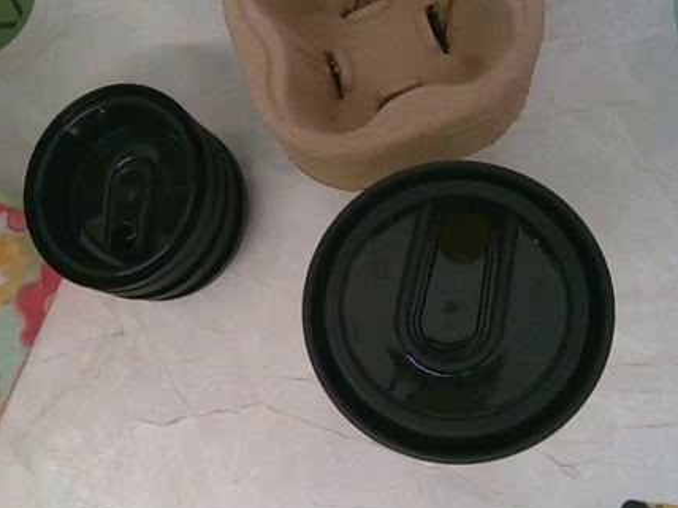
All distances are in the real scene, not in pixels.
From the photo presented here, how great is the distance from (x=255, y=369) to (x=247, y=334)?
0.058ft

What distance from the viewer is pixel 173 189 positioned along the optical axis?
276 mm

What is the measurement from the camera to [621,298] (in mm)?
282

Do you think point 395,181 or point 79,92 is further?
point 79,92

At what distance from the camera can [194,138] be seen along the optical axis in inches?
10.18

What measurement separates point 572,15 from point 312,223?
154 millimetres

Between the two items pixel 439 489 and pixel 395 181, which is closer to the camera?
pixel 395 181

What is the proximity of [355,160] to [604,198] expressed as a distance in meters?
0.130

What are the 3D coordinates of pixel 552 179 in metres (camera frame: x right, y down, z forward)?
(0.097, -0.033, 0.295)

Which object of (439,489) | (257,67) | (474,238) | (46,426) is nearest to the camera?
(474,238)

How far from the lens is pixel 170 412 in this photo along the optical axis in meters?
0.305

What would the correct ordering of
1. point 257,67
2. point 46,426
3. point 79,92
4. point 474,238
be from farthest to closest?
point 79,92 → point 46,426 → point 257,67 → point 474,238

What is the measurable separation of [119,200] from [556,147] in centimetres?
20.1

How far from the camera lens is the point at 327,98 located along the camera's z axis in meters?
0.258

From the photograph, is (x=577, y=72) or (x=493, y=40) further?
(x=577, y=72)

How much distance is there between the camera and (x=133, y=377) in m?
0.311

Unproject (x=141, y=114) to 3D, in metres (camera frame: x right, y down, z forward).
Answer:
(-0.087, -0.061, 0.274)

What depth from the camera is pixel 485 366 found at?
0.559 feet

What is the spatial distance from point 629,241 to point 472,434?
15.7 cm

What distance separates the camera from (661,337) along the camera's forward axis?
10.91 inches

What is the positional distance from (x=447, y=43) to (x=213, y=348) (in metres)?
0.176

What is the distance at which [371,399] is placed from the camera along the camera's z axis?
17.6 cm

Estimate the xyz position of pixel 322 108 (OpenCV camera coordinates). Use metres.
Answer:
(-0.007, -0.057, 0.252)
